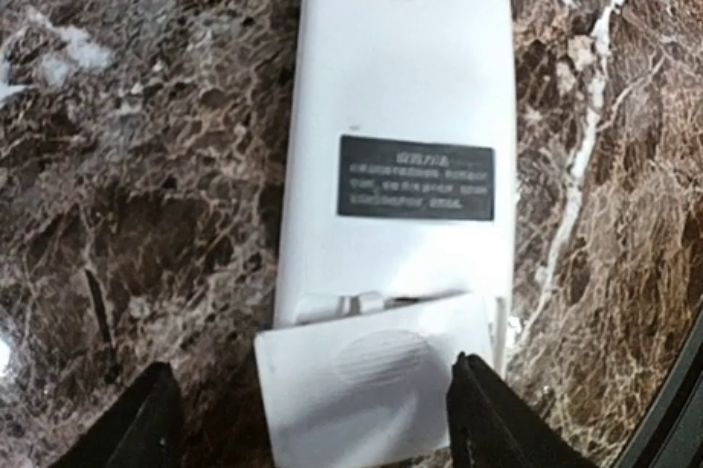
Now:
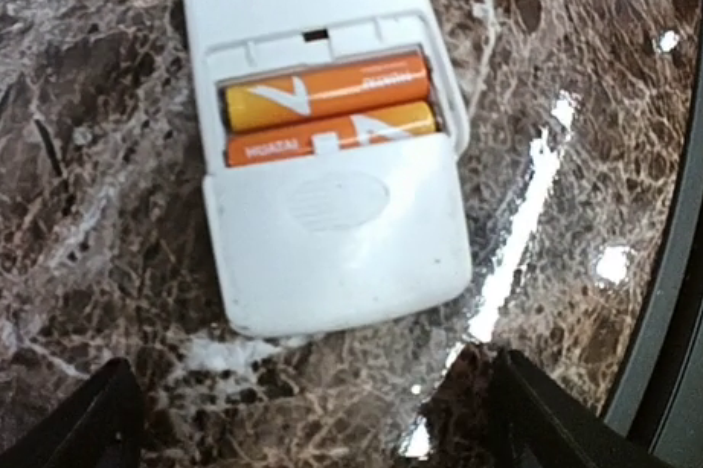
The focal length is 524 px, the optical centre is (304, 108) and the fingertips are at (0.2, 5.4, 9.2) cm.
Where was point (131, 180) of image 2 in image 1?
[185, 370]
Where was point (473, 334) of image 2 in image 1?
out of view
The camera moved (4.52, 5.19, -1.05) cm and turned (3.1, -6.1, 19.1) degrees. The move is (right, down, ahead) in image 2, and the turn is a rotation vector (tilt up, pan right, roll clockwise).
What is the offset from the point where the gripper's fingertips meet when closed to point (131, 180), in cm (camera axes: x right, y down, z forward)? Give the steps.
In image 1: (185, 370)
Lens distortion: too large to triangulate
Depth: about 11.4 cm
Right of the camera = (x - centre x) * depth / focal length = (131 - 304) * 11.4 / 524 = -3.8 cm
Down from the camera = (y - centre y) * depth / focal length = (180 - 108) * 11.4 / 524 = 1.6 cm
From the fingertips = (right, down, depth) - fingertips = (-3.8, 1.6, 11.4) - (0.2, 5.4, 9.2) = (-4.0, -3.8, 2.2) cm
Would closing now pinch that exact spot? no
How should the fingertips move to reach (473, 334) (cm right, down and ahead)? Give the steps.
In image 1: out of view, so can't triangulate
Depth: about 10.0 cm
Right of the camera: about 3.6 cm
Down from the camera: about 4.8 cm
From the fingertips = (right, down, depth) - fingertips = (3.6, 4.8, 10.0) - (0.2, 5.4, 9.2) = (3.4, -0.6, 0.8) cm
Would closing now pinch that exact spot? maybe
